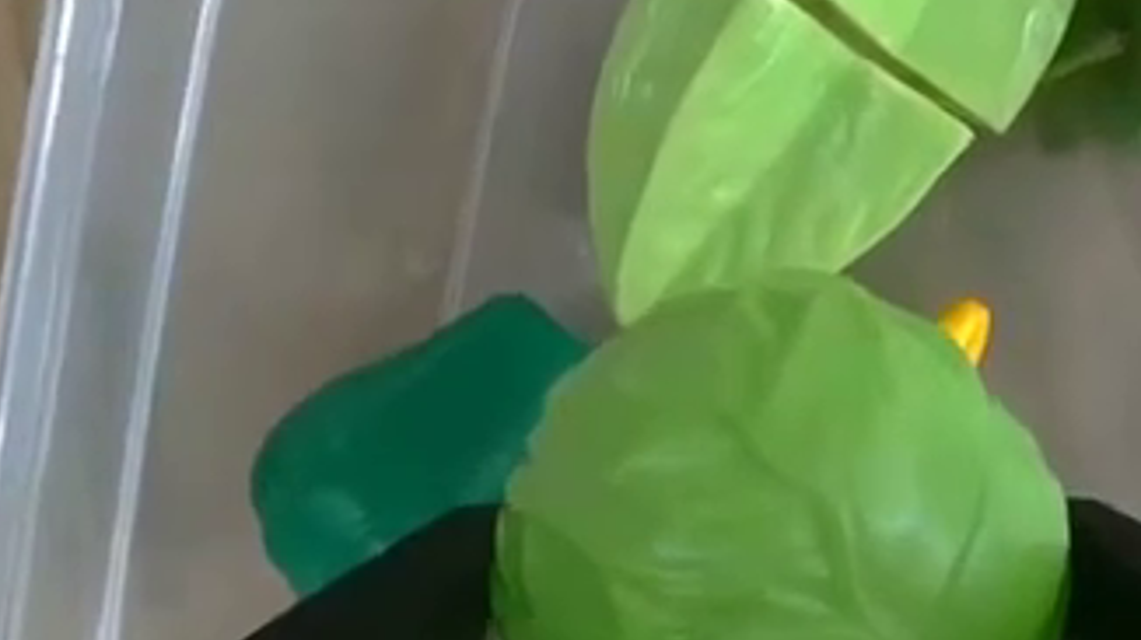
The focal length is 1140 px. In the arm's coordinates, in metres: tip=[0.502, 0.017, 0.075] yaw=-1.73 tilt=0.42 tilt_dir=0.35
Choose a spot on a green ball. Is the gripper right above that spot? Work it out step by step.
Green ball: at (785, 543)
Going straight down, the gripper lands at: (790, 549)
Error right in the picture: about 0.002 m
Error up in the picture: about 0.004 m
Picture right, in the arm's axes = (cos(yaw), sin(yaw)) = (cos(-1.73), sin(-1.73)) = (-0.159, -0.987)
Picture up, in the arm's axes = (-sin(yaw), cos(yaw)) = (0.987, -0.159)
Move = error right * picture right + error up * picture up = 0.002 * (-0.159, -0.987) + 0.004 * (0.987, -0.159) = (0.004, -0.003) m
Goal = tip + move = (0.502, 0.017) + (0.004, -0.003) = (0.506, 0.014) m
Distance to move = sqrt(0.004^2 + (-0.003)^2) = 0.005 m
Lined up (within 0.02 m)? 0.005 < 0.02, so yes
